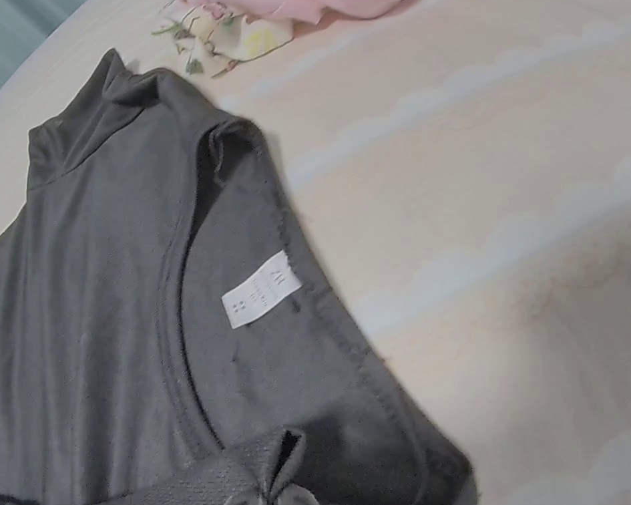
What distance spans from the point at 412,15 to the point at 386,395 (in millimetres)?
207

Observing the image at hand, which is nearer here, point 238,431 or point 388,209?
point 238,431

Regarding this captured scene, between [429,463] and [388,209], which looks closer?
[429,463]

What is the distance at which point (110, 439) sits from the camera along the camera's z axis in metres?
0.12

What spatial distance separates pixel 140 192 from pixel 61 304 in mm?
88

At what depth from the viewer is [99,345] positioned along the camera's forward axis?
0.15 m

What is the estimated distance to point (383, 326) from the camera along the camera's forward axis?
4.60 inches

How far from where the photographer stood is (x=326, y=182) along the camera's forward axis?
0.501ft

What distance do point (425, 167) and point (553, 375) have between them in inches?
3.47

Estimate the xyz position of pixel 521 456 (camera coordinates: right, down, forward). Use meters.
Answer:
(0.062, 0.055, 0.083)

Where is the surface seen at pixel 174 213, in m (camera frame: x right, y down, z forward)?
(-0.074, -0.022, 0.175)

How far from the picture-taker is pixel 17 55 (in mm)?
1058

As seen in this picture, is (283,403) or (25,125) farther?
(25,125)

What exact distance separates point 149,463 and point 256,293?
86mm

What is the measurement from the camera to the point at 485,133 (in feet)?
0.45

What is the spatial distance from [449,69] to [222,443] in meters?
0.20

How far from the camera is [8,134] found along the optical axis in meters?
0.47

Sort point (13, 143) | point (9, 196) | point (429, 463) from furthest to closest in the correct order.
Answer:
point (13, 143), point (9, 196), point (429, 463)

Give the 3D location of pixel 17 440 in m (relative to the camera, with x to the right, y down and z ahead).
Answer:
(-0.185, 0.112, 0.145)

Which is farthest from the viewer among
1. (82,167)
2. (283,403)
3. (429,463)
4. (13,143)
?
(13,143)

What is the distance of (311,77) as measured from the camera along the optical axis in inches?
7.48

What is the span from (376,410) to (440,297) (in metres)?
0.04

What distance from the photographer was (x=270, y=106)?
0.623 ft
